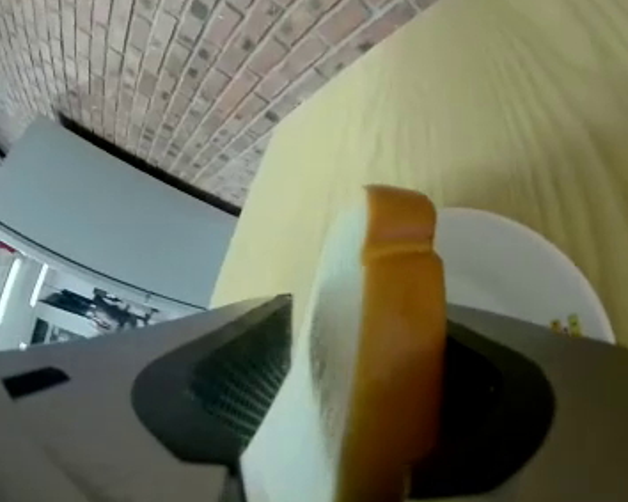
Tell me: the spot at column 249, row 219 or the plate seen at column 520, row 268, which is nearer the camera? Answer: plate seen at column 520, row 268
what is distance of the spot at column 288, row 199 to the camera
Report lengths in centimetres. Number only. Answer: 31.2
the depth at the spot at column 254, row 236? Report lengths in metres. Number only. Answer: 0.356
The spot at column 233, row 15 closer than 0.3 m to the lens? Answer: no
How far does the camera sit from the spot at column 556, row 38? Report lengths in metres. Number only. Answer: 0.090
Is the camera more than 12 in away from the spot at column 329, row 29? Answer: yes
